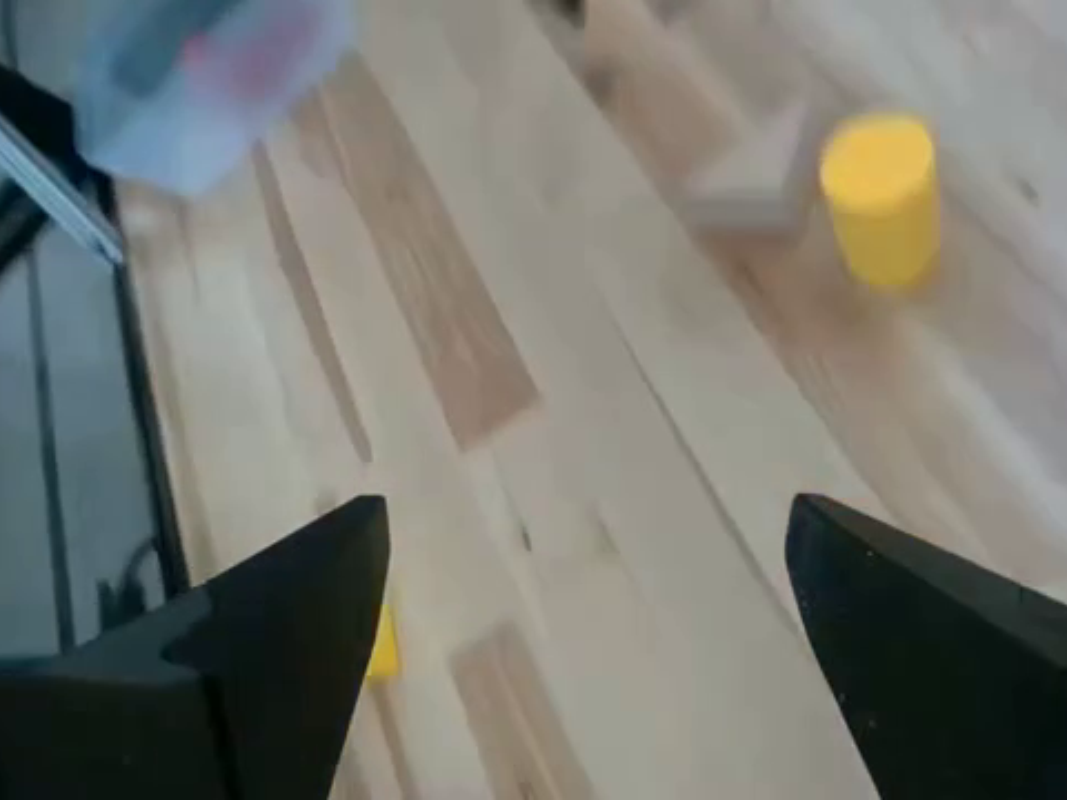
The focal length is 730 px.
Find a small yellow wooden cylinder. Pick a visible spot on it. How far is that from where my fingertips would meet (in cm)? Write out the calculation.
Where the fingertips would meet: pixel (591, 527), depth: about 10.9 cm
Small yellow wooden cylinder: pixel (876, 163), depth: about 20.1 cm
Forward = object depth - fingertip depth = 20.1 - 10.9 = 9.2 cm
Right of the fingertips: about 8.9 cm
Down from the fingertips: about -8.6 cm
Straight-line distance = sqrt(forward^2 + right^2 + down^2) = sqrt(9.2^2 + 8.9^2 + (-8.6)^2) = 15.4 cm
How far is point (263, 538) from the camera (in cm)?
37.9
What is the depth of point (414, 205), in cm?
38.0
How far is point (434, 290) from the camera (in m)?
0.358
